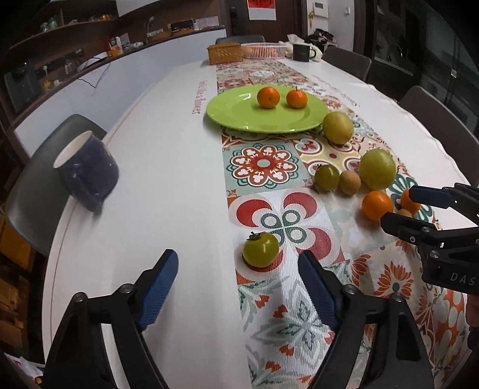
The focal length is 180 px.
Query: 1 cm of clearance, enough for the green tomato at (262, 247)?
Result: No
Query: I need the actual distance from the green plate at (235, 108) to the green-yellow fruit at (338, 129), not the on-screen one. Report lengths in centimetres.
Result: Approx. 19.2 cm
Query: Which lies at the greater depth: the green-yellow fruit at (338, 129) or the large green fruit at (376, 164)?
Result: The green-yellow fruit
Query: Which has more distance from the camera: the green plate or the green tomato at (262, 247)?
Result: The green plate
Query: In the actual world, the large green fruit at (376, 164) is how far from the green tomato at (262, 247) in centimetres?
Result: Approx. 15.6 cm
